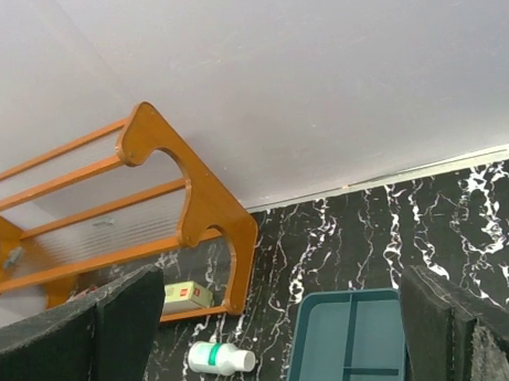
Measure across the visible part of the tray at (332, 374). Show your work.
Physical span: about 15.5 cm
Edge pixels: (288, 372), (404, 379)
Span in the image = sqrt((404 - 288)^2 + (379 - 372)^2) = 116 px
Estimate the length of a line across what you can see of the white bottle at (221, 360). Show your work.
Physical span: about 4.1 cm
Edge pixels: (220, 373), (223, 343)
Span in the image = sqrt((223 - 220)^2 + (373 - 343)^2) = 30 px
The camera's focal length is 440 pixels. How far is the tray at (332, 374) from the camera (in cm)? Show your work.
Depth = focal length * physical span / span in the image = 440 * 15.5 / 116 = 58.8 cm
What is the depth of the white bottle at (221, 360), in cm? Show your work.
Depth = focal length * physical span / span in the image = 440 * 4.1 / 30 = 60.1 cm
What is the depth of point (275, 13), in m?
0.559
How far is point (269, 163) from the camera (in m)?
0.771
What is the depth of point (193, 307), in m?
0.711
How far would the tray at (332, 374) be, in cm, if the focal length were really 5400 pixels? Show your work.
Depth = focal length * physical span / span in the image = 5400 * 15.5 / 116 = 721.6 cm
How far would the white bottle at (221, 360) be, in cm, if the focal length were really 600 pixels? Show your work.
Depth = focal length * physical span / span in the image = 600 * 4.1 / 30 = 82.0 cm
